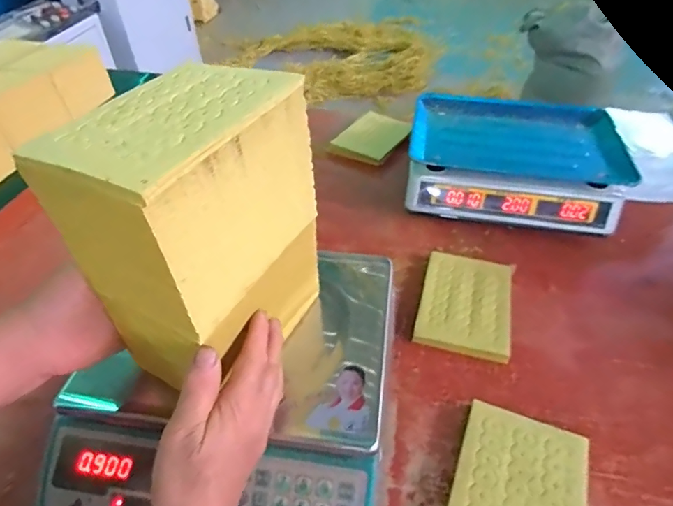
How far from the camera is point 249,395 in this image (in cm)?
31.3

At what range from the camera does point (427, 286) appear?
2.014 ft

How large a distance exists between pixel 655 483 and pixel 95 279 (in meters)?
0.55

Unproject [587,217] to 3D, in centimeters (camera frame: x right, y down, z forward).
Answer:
(37.2, -5.3, 65.0)

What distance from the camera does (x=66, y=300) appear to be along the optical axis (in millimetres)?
350

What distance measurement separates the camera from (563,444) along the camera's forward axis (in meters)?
0.44

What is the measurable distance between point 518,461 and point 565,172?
42.5 centimetres

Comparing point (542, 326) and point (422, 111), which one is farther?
point (422, 111)

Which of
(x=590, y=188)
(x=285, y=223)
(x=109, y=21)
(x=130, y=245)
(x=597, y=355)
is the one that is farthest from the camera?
(x=109, y=21)

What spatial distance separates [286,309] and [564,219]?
1.554 feet

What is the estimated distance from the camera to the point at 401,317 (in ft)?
1.93

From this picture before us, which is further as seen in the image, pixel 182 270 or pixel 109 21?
pixel 109 21

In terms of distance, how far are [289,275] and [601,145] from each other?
572 mm

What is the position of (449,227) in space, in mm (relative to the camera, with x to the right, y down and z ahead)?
(183, -41, 708)

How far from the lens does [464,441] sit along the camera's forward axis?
45.4 cm

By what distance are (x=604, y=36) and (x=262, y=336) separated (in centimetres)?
235.2

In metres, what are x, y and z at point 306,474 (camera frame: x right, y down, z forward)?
(-0.025, 0.189, 0.376)

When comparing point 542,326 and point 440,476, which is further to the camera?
point 542,326

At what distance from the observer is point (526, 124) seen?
0.76 metres

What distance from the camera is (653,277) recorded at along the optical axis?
2.073 feet

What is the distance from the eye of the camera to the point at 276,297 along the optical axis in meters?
0.40

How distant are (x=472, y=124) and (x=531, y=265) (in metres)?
0.27

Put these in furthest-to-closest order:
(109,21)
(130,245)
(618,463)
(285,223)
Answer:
(109,21) > (618,463) > (285,223) > (130,245)
